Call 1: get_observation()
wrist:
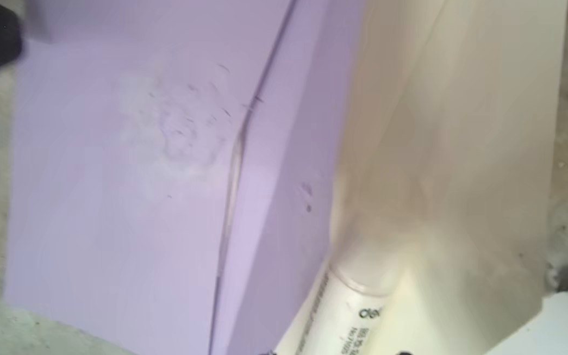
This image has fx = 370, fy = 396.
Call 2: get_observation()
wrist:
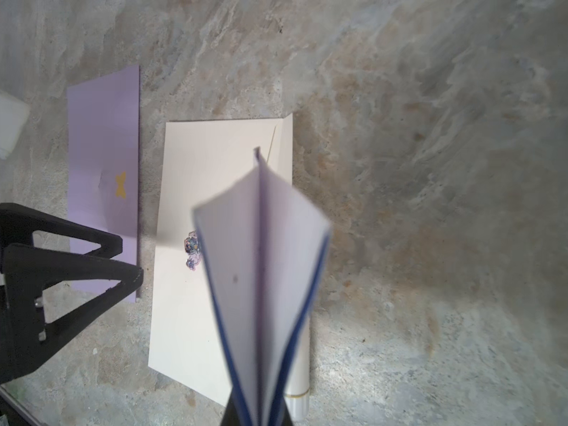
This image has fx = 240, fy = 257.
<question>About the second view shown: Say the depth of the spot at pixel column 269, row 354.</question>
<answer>around 10cm</answer>
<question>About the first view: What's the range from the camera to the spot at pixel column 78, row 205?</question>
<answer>around 18cm</answer>
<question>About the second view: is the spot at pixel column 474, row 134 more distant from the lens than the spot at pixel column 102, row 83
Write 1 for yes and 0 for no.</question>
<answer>0</answer>
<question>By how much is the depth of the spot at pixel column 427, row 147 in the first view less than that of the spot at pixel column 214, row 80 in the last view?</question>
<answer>7cm</answer>
